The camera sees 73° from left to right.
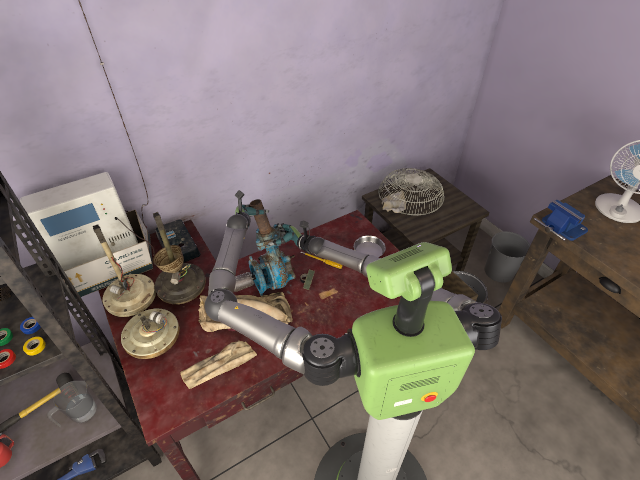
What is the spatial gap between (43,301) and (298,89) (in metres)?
1.434

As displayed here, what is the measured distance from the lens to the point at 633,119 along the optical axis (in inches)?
83.19

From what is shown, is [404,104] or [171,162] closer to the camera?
[171,162]

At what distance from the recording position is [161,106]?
1.796m

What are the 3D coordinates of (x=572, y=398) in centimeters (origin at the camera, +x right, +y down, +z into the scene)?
(136.8, 85.9, 234.0)

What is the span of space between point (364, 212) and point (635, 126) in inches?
61.50

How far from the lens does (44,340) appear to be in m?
1.387

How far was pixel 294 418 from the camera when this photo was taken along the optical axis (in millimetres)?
2262

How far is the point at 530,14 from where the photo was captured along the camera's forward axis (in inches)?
92.87

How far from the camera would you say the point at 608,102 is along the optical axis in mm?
2183

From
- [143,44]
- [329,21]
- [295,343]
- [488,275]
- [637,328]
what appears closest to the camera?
[295,343]

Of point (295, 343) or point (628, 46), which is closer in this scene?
point (295, 343)

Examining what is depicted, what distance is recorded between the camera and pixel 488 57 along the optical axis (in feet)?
8.817

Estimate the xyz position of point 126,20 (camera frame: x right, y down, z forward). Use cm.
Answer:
(-69.0, -78.3, 154.1)

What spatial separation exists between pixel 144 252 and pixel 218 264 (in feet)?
2.410

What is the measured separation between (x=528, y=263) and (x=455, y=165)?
1190 millimetres

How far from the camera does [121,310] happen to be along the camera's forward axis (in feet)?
5.784

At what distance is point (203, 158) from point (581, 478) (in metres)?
2.361

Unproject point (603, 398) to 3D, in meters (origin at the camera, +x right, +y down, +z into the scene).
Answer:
(1.536, 0.859, 2.340)

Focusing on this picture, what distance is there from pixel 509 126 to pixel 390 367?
7.402 ft

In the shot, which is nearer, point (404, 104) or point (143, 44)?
point (143, 44)

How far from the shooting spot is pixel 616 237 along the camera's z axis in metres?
1.966

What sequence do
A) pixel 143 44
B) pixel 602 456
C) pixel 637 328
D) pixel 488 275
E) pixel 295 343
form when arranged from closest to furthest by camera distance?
pixel 295 343, pixel 143 44, pixel 602 456, pixel 637 328, pixel 488 275
